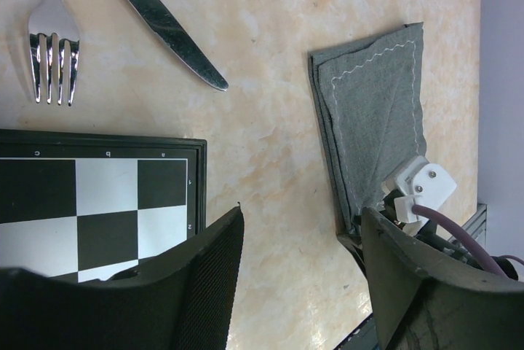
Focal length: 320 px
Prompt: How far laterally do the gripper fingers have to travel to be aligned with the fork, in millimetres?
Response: 152 left

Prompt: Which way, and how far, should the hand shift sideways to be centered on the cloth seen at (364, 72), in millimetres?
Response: 79 right

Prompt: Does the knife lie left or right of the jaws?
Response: left

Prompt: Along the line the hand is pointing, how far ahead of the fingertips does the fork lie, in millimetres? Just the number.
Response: 109

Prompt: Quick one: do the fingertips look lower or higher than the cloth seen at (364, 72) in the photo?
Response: lower

